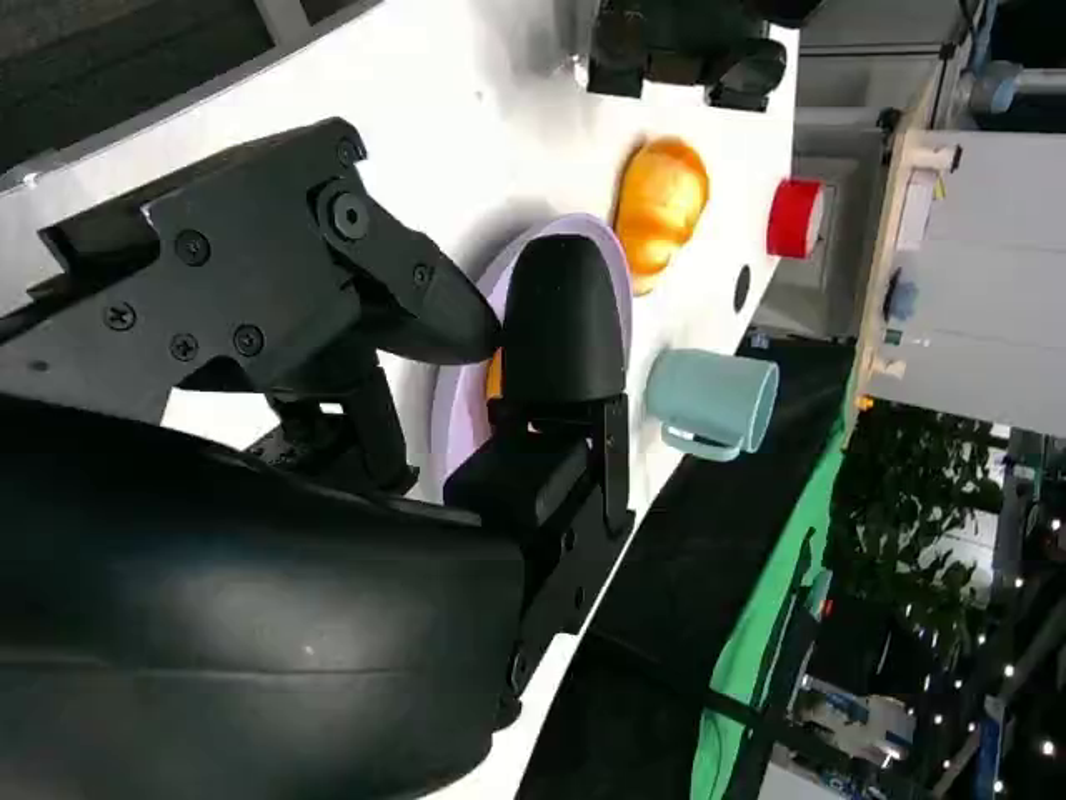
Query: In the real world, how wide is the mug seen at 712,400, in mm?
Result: About 113 millimeters.
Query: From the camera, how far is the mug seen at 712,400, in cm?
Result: About 53.5 centimeters.
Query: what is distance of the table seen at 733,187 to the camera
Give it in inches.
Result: About 25.0 inches.
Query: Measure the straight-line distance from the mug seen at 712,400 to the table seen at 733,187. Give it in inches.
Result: About 9.4 inches.
